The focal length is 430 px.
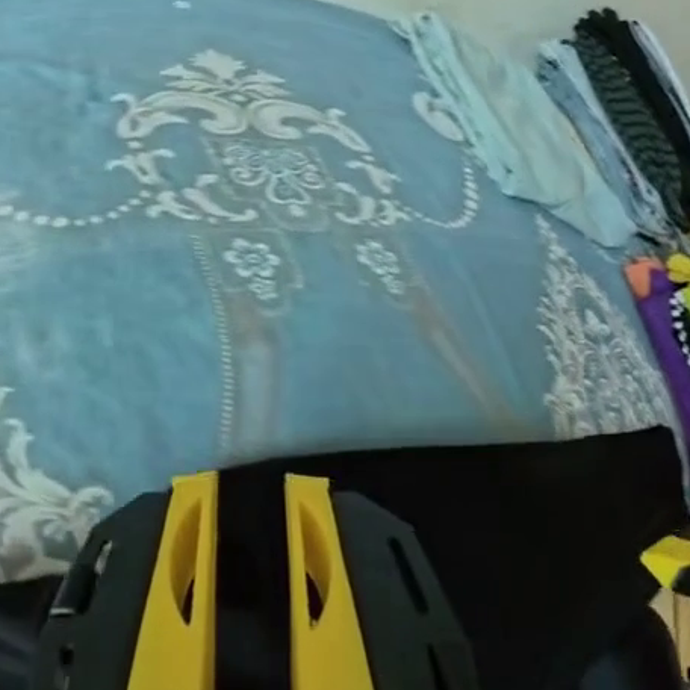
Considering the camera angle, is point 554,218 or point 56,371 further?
point 554,218

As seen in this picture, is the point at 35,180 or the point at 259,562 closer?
the point at 259,562

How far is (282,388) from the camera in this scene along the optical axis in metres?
0.330

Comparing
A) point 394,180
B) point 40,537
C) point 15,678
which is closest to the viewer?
point 15,678

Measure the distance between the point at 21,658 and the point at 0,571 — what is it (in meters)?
0.068

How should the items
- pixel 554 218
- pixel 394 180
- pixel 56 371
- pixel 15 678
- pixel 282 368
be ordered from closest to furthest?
pixel 15 678
pixel 56 371
pixel 282 368
pixel 394 180
pixel 554 218

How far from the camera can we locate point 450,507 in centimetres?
33.6

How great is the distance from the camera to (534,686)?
1.019ft

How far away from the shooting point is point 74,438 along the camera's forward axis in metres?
0.242

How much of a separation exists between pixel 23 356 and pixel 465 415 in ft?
1.255

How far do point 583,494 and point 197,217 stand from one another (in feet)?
1.606

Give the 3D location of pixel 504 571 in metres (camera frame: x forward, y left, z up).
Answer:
(0.339, -0.154, -0.189)

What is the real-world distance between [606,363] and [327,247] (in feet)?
1.513

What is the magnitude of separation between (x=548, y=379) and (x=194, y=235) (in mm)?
421

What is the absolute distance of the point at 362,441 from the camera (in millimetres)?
342

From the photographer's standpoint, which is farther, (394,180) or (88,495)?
(394,180)

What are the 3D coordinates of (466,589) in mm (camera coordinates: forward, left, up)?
(311, -111, -192)

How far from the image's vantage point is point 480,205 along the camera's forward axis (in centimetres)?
60.6

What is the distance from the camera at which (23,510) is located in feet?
0.667

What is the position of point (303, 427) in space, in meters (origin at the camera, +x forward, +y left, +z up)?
(0.323, 0.031, -0.062)

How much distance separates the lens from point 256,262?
37.6cm

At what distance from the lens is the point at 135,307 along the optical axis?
306 millimetres

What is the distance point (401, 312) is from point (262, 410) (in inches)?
7.13
